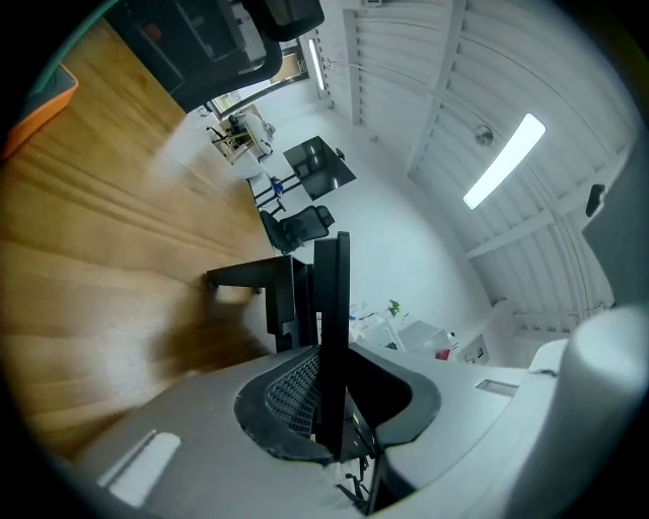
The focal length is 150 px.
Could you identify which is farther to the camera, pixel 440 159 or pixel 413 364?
pixel 440 159

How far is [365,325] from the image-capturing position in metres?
0.906

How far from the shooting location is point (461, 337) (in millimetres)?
1503

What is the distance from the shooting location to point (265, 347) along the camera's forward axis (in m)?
0.156

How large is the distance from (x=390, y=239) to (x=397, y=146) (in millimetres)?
1710

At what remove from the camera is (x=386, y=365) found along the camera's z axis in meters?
0.076

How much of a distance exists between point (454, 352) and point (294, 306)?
227.3 cm

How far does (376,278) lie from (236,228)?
1.810 meters

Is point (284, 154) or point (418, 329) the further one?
point (284, 154)

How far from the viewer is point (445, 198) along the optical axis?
5.971ft

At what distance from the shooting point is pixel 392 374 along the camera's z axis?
72mm

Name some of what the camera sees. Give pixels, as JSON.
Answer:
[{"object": "handset", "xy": [332, 303]}]

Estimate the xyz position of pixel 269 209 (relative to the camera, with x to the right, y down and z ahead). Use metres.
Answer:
(-0.906, -0.828, 2.290)

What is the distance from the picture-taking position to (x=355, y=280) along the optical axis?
188.2 centimetres

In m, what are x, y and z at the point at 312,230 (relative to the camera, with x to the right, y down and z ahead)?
(-0.167, -0.383, 1.888)

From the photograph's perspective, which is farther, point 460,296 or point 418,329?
point 460,296

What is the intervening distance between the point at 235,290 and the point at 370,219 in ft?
6.859

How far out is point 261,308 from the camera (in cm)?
19.4
